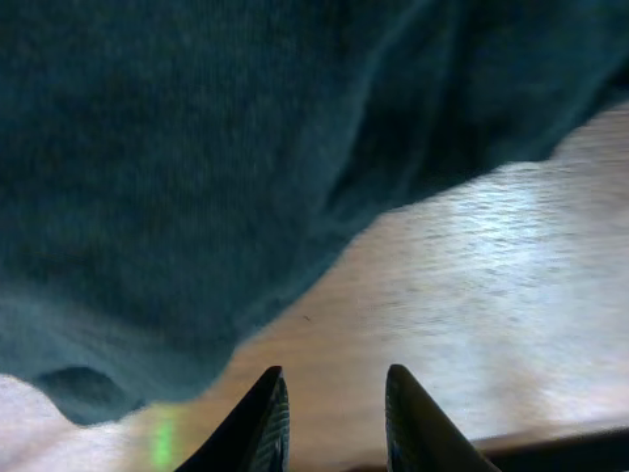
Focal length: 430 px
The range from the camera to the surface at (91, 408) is 5 inches.
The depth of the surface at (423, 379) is 7 inches.
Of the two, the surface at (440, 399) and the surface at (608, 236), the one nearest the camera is the surface at (608, 236).
